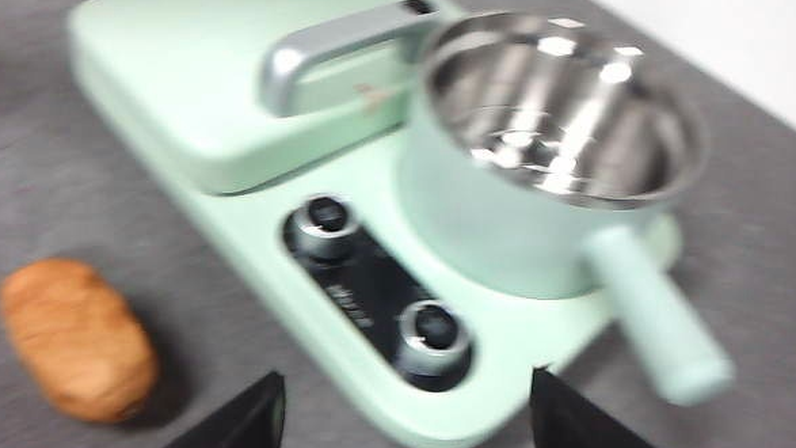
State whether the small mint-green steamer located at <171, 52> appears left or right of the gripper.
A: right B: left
B
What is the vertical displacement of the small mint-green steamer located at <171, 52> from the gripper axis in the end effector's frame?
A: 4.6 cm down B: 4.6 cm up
B
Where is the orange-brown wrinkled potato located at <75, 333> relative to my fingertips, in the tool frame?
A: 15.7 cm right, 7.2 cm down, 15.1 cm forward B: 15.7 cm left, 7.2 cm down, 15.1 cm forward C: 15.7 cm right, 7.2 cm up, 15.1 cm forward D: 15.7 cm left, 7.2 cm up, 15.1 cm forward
B
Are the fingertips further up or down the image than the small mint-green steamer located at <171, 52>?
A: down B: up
A
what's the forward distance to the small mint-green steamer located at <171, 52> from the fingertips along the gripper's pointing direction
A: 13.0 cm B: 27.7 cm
B
